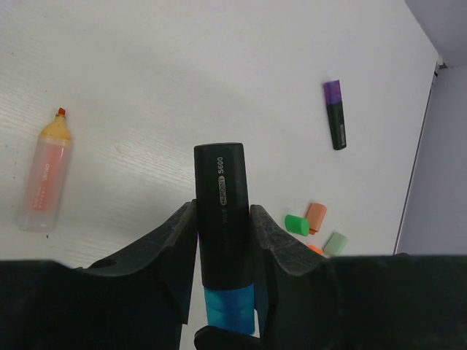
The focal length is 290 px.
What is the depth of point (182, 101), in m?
0.30
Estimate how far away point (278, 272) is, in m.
0.07
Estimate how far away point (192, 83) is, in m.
0.31
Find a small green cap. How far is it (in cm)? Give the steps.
Location: (295, 224)
Edge pixels: (285, 222), (309, 228)
Size in pixels = √((309 - 285)² + (228 - 222)²) = 25 px
Actual size ≈ 3.3 cm
Depth = focal length · actual size / size in pixels = 290 · 3.3 / 25 = 38.3 cm
